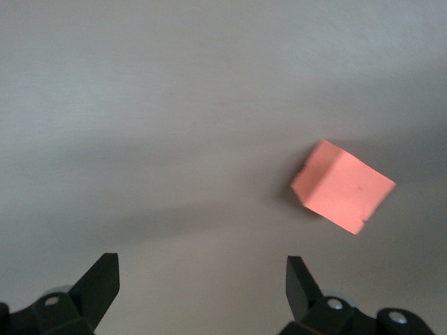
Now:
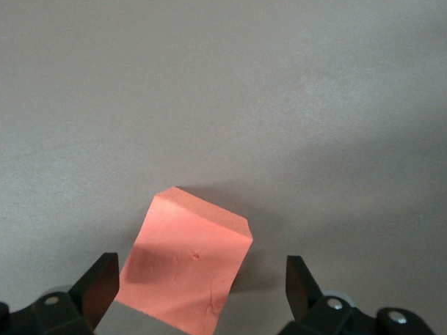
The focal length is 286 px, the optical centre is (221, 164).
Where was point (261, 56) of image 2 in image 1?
[404, 54]
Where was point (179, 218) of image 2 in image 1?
[354, 167]
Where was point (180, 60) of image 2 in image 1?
[344, 49]
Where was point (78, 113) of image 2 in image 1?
[263, 79]
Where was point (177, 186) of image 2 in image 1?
[326, 139]
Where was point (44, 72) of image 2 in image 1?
[241, 44]
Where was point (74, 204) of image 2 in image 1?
[251, 144]
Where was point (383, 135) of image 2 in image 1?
out of view
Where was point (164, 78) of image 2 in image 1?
[329, 61]
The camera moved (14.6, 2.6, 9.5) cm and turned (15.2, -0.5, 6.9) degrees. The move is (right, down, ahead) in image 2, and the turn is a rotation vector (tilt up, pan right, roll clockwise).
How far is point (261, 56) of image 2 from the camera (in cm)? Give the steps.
Same point in image 1: (404, 54)
Lens distortion: small
Without the rotation = (404, 54) rotated by (-15.2, 0.5, -6.9) degrees = (385, 115)
Shift in x = 385 − 261 = 124 px
Pixels from centre = 385 − 221 = 164 px
Depth = (focal length × move right − pixels from centre × move ahead) / shift = (286 × 14.6 − 164 × 9.5) / 124 = (4175.6 − 1558) / 124 = 2617.6 / 124 = 21.1 cm
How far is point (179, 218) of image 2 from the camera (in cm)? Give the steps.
Same point in image 1: (354, 167)
Lens distortion: small
Without the rotation = (354, 167) rotated by (-15.2, 0.5, -6.9) degrees = (365, 228)
Shift in x = 365 − 179 = 186 px
Pixels from centre = 365 − 221 = 144 px
Depth = (focal length × move right − pixels from centre × move ahead) / shift = (286 × 14.6 − 144 × 9.5) / 186 = (4175.6 − 1368) / 186 = 2807.6 / 186 = 15.1 cm
